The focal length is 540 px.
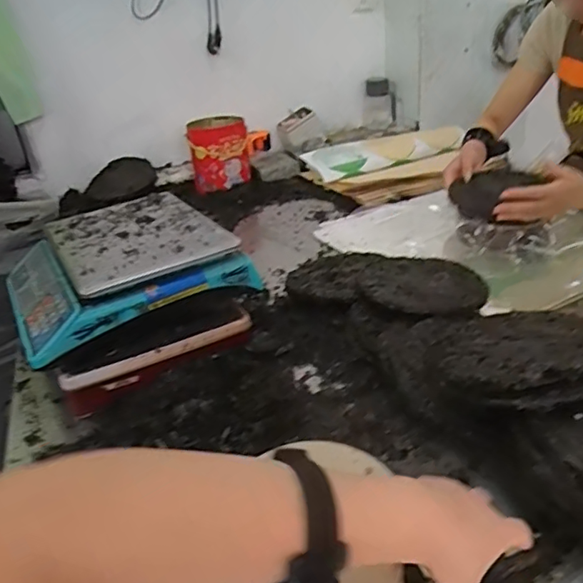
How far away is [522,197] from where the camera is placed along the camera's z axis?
923 mm

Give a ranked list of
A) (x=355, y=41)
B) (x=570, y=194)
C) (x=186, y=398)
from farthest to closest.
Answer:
(x=355, y=41)
(x=570, y=194)
(x=186, y=398)

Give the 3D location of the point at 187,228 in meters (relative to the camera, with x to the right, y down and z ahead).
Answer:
(-0.166, -0.101, 0.860)

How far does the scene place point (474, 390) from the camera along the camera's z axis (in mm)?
568

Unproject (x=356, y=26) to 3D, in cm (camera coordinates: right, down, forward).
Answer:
(21.7, -88.9, 180.9)

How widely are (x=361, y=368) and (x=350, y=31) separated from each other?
4.773 ft

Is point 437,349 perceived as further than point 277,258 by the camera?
No

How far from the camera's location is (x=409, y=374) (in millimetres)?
665

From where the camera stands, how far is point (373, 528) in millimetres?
291

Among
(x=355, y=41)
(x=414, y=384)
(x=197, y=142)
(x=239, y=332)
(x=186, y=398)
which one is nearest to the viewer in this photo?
(x=414, y=384)

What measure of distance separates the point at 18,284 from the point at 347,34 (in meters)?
1.41

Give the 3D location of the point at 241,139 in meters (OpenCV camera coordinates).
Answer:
(-0.136, -0.409, 1.449)

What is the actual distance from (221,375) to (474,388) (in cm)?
33.8

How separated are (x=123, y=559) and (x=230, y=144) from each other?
4.342ft

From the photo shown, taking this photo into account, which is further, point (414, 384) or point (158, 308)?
point (158, 308)

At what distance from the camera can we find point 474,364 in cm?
59.7

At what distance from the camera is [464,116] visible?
5.965ft

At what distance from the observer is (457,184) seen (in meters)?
1.11

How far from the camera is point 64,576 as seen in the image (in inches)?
8.46

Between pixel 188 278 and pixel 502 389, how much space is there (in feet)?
1.45

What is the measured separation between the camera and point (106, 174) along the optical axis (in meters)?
1.54

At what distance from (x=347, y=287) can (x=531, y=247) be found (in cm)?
37.0

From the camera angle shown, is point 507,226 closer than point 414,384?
No
